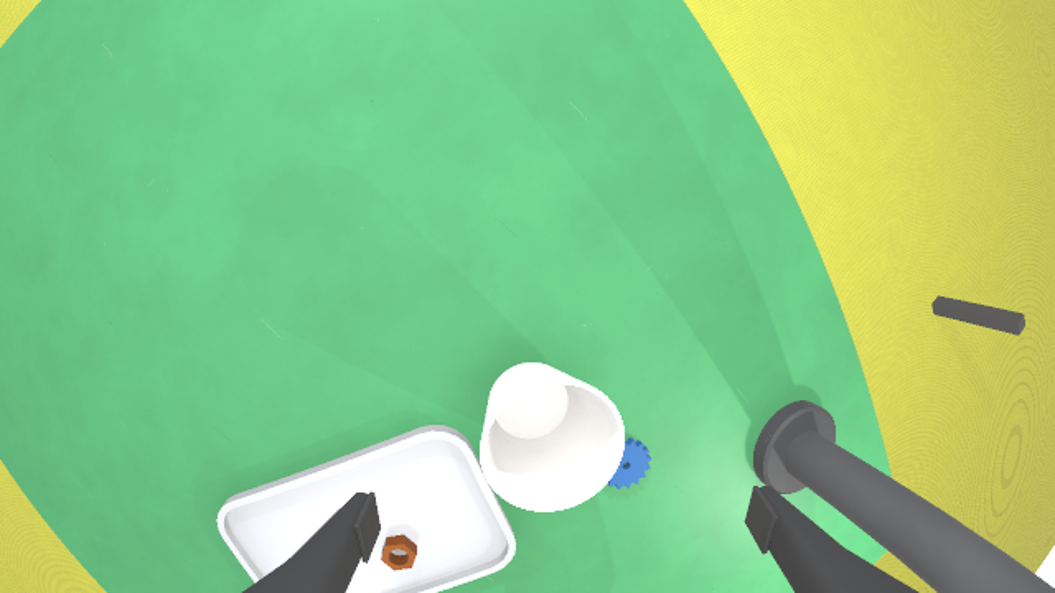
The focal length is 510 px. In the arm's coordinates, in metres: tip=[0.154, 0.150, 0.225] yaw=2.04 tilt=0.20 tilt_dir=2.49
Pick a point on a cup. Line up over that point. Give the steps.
Cup: at (549, 438)
Where the gripper would land: (485, 330)
Offset right in the image ~ 0.045 m
Offset up in the image ~ -0.082 m
Image right, in the arm's axes = (cos(yaw), sin(yaw)) = (cos(2.04), sin(2.04)) = (-0.452, 0.892)
Image up, in the arm's axes = (-sin(yaw), cos(yaw)) = (-0.892, -0.452)
Move = offset right * image right + offset up * image up = 0.045 * (-0.452, 0.892) + (-0.082) * (-0.892, -0.452) = (0.053, 0.077) m
Goal = tip + move = (0.154, 0.150) + (0.053, 0.077) = (0.207, 0.227) m
Distance to move = sqrt(0.053**2 + 0.077**2) = 0.093 m
Lined up before the move (within 0.02 m)? 0.093 >= 0.02, so no
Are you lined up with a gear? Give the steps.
Gear: at (632, 466)
Where the gripper would land: (485, 330)
Offset right in the image ~ 0.114 m
Offset up in the image ~ -0.116 m
Image right, in the arm's axes = (cos(yaw), sin(yaw)) = (cos(2.04), sin(2.04)) = (-0.452, 0.892)
Image up, in the arm's axes = (-sin(yaw), cos(yaw)) = (-0.892, -0.452)
Move = offset right * image right + offset up * image up = 0.114 * (-0.452, 0.892) + (-0.116) * (-0.892, -0.452) = (0.052, 0.154) m
Goal = tip + move = (0.154, 0.150) + (0.052, 0.154) = (0.206, 0.304) m
Distance to move = sqrt(0.052**2 + 0.154**2) = 0.163 m
Lined up (within 0.02 m)? 0.163 >= 0.02, so no
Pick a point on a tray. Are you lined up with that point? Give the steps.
Tray: at (412, 504)
Where the gripper would land: (485, 330)
Offset right in the image ~ -0.061 m
Offset up in the image ~ -0.137 m
Image right, in the arm's axes = (cos(yaw), sin(yaw)) = (cos(2.04), sin(2.04)) = (-0.452, 0.892)
Image up, in the arm's axes = (-sin(yaw), cos(yaw)) = (-0.892, -0.452)
Move = offset right * image right + offset up * image up = -0.061 * (-0.452, 0.892) + (-0.137) * (-0.892, -0.452) = (0.150, 0.008) m
Goal = tip + move = (0.154, 0.150) + (0.150, 0.008) = (0.304, 0.158) m
Distance to move = sqrt(0.150**2 + 0.008**2) = 0.150 m
Lined up (within 0.02 m)? 0.150 >= 0.02, so no
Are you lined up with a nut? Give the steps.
Nut: at (399, 560)
Where the gripper would land: (485, 330)
Offset right in the image ~ -0.076 m
Offset up in the image ~ -0.188 m
Image right, in the arm's axes = (cos(yaw), sin(yaw)) = (cos(2.04), sin(2.04)) = (-0.452, 0.892)
Image up, in the arm's axes = (-sin(yaw), cos(yaw)) = (-0.892, -0.452)
Move = offset right * image right + offset up * image up = -0.076 * (-0.452, 0.892) + (-0.188) * (-0.892, -0.452) = (0.202, 0.017) m
Goal = tip + move = (0.154, 0.150) + (0.202, 0.017) = (0.356, 0.167) m
Distance to move = sqrt(0.202**2 + 0.017**2) = 0.203 m
Lined up (within 0.02 m)? 0.203 >= 0.02, so no
